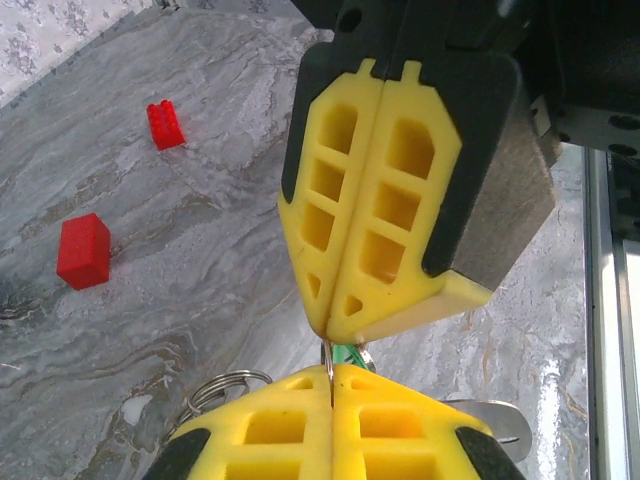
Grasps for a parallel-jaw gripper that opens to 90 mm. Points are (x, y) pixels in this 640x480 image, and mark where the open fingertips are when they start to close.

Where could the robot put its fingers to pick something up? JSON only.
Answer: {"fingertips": [[145, 134], [188, 121]]}

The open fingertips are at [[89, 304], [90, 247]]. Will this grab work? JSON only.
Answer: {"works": false, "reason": "finger_hits_object"}

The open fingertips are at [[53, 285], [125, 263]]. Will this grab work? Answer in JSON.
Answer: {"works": true}

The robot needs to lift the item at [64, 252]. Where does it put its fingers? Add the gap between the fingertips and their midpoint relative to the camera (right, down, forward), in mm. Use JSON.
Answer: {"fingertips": [[47, 271], [133, 241]], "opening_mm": 78, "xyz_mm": [-213, 15, 354]}

